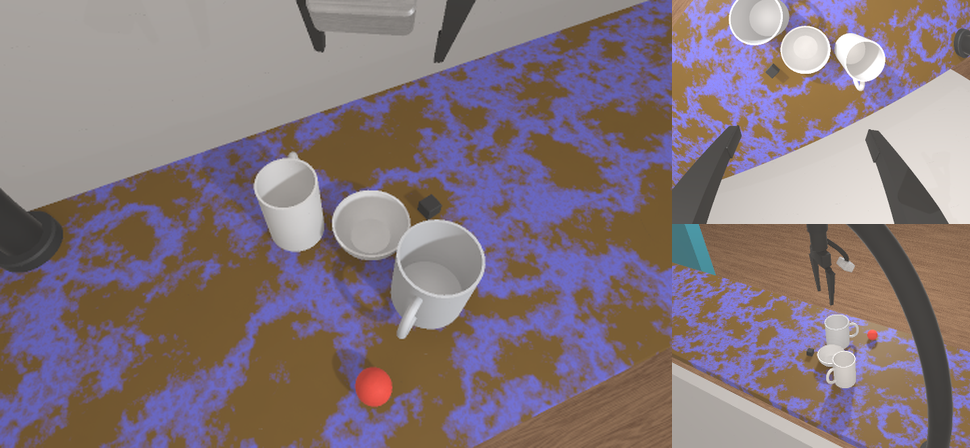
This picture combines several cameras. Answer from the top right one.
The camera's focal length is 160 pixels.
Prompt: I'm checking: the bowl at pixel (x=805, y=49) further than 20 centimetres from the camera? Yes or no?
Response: Yes.

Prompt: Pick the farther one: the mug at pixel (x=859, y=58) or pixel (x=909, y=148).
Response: Pixel (x=909, y=148).

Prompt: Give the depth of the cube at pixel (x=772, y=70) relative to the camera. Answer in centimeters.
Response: 34.4 centimetres.

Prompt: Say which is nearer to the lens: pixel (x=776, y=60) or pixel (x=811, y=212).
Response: Pixel (x=776, y=60).

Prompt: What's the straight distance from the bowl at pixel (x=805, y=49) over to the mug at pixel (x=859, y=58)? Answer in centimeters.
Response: 12.8 centimetres.

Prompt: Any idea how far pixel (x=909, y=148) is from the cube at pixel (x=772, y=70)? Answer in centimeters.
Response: 56.5 centimetres.

